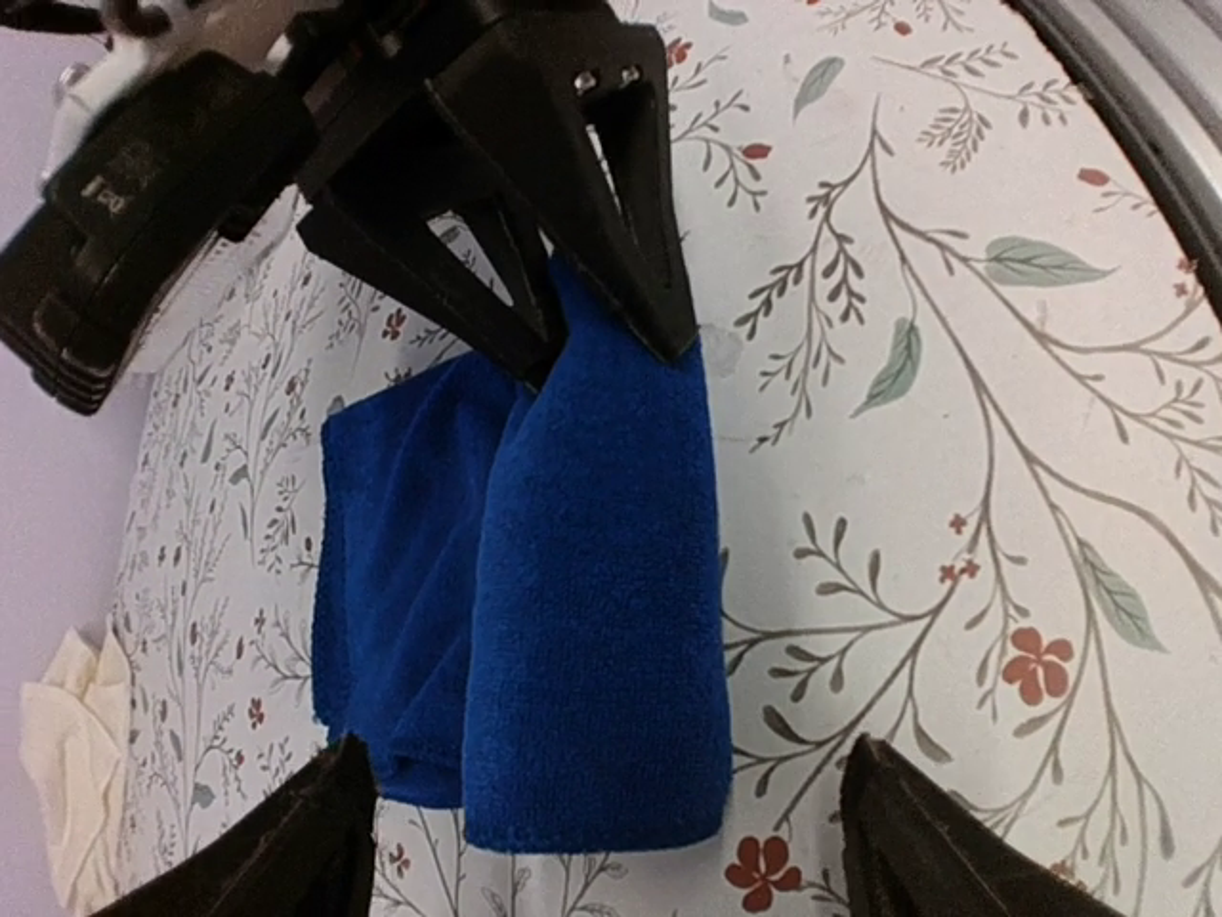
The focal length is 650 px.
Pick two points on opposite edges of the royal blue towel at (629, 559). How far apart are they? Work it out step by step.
Actual span ≈ 4.9 cm
Endpoints: (480, 559), (716, 559)
Span in pixels = 716 - 480 = 236 px
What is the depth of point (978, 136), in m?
0.147
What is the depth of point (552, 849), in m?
0.103
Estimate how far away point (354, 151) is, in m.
0.118
